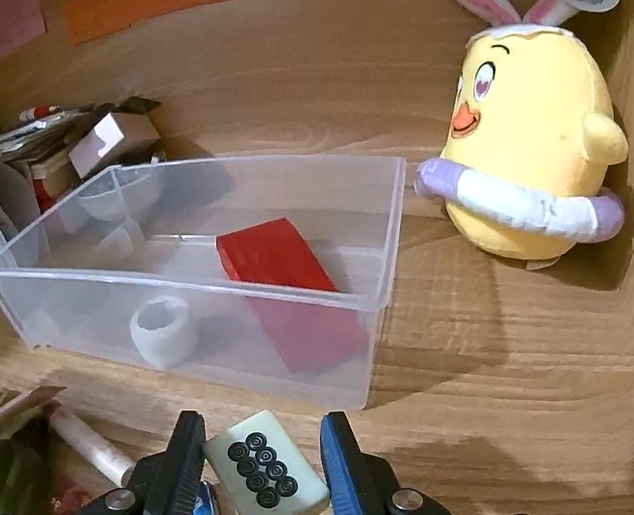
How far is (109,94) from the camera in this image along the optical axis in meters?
0.394

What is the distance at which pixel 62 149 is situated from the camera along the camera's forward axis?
35.6 cm

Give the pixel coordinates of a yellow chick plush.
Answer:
(526, 167)

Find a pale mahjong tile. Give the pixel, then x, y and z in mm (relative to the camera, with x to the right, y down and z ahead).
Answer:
(267, 475), at (-12, 58, 96)

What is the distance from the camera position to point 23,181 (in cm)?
33.2

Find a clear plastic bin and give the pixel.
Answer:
(194, 277)

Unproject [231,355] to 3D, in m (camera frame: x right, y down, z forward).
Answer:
(-0.042, 0.048, 0.188)

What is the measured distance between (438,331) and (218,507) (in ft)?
0.523

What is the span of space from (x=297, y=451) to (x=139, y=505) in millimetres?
49

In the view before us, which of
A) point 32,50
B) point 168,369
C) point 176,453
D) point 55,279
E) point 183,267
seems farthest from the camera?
point 32,50

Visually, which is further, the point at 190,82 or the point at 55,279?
the point at 190,82

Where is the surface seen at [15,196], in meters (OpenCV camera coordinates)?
(-0.302, -0.077, 0.325)

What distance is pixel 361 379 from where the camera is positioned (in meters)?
0.175

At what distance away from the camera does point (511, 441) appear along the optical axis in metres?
0.165

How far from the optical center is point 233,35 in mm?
348

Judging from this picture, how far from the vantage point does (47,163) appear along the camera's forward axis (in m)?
0.339

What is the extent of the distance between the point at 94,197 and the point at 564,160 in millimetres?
355

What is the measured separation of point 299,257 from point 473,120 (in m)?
0.154

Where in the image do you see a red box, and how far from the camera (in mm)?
[273, 261], 266 mm

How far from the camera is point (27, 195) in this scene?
340 mm

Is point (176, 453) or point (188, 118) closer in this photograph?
point (176, 453)
